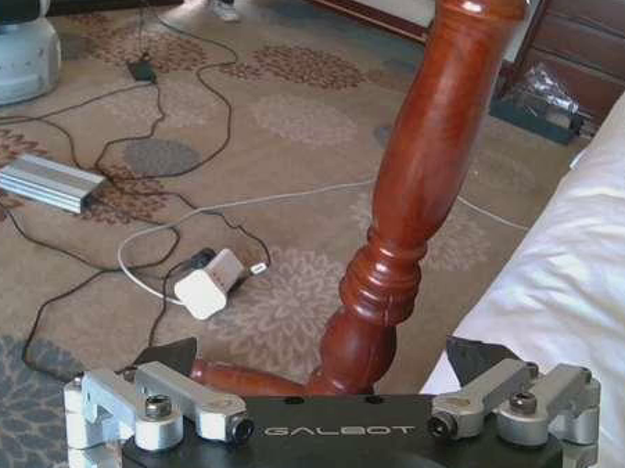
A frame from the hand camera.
The actual distance between the spot at pixel (463, 85) and the spot at pixel (481, 13) is close to 7.0 cm.
Of the spot at pixel (463, 85) and the spot at pixel (107, 344), nearest the camera position is the spot at pixel (463, 85).
The z-distance from the camera to the spot at pixel (57, 316) is 115.3 cm.
The direct distance between the spot at pixel (107, 344) and the spot at pixel (64, 241) works out to 35.9 cm.
For the spot at pixel (481, 13) versus the spot at pixel (64, 241), closer to the camera is the spot at pixel (481, 13).
The depth of the spot at pixel (276, 276) is 142.1 cm.
